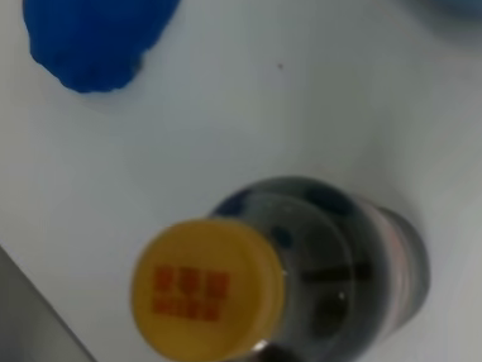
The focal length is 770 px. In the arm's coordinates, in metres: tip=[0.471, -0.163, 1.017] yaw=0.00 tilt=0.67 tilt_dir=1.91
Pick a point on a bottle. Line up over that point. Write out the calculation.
Bottle: at (284, 296)
Where the gripper would land: (357, 312)
Error right in the picture ≈ -0.012 m
Error up in the picture ≈ 0.004 m
Picture right, in the arm's axes = (cos(yaw), sin(yaw)) = (cos(0.00), sin(0.00)) = (1.000, 0.000)
Picture up, in the arm's axes = (-sin(yaw), cos(yaw)) = (0.000, 1.000)
Move = error right × picture right + error up × picture up = -0.012 × (1.000, 0.000) + 0.004 × (0.000, 1.000) = (-0.012, 0.004) m
New position = tip + move = (0.471, -0.163) + (-0.012, 0.004) = (0.459, -0.159) m
Length of the move = √((-0.012)² + 0.004²) = 0.013 m
Lined up already (within 0.02 m)? 0.013 < 0.02, so yes
